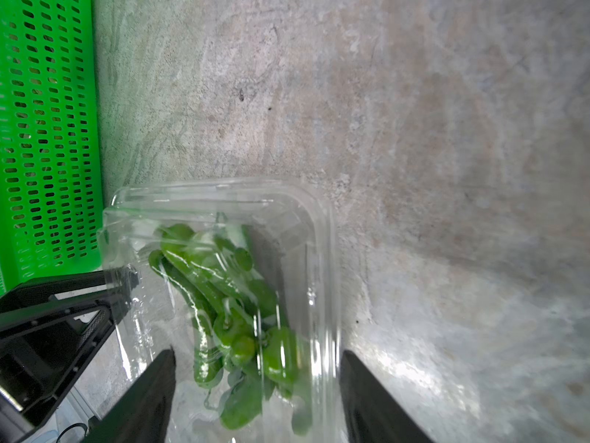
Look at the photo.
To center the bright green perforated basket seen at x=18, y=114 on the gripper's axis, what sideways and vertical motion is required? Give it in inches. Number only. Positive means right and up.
[-7.6, 2.8]
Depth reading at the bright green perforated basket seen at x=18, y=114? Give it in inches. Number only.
7.7
